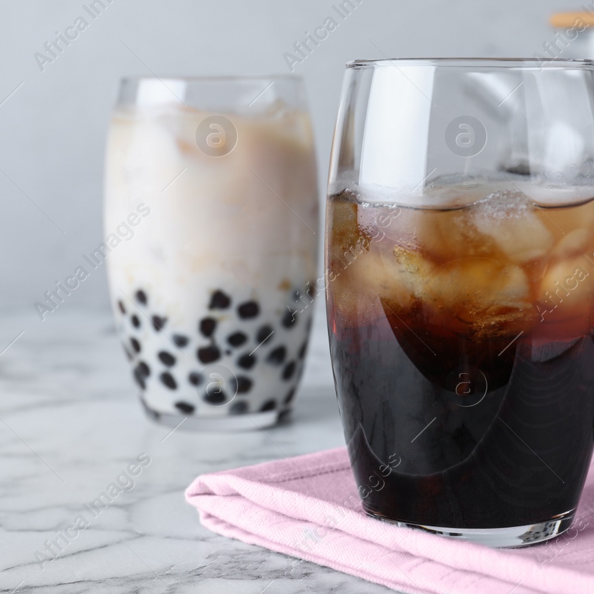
<question>i need the depth for the point at (460, 357)</question>
<answer>44.6 centimeters</answer>
<question>how much further back is the glass of milk bubble tea @ (213, 244) compared to the drinking glass @ (472, 290)</question>
<answer>12.9 centimeters</answer>
<question>Camera-to-point at (212, 201) range?</question>
<answer>57.3 centimeters</answer>
<question>So how far is the drinking glass @ (472, 290) from the glass of milk bubble tea @ (213, 244)?</question>
<answer>15.2 centimeters</answer>
<question>What's the distance from my viewpoint to the point at (356, 8)?</question>
<answer>90.4 centimeters</answer>
